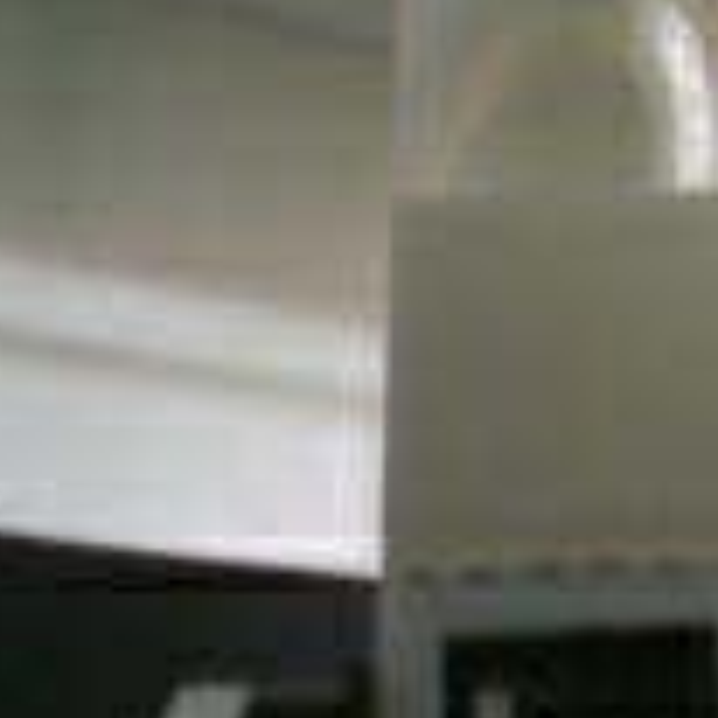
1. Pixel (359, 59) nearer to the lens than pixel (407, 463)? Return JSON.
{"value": false}
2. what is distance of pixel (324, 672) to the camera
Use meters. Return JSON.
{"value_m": 0.220}
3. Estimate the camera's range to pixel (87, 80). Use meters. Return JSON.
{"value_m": 0.131}
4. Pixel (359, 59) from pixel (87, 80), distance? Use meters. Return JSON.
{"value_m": 0.032}
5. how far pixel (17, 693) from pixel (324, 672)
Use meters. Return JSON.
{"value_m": 0.058}
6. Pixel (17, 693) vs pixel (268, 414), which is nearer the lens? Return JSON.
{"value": "pixel (268, 414)"}
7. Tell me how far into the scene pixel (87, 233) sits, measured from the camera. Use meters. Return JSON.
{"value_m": 0.124}
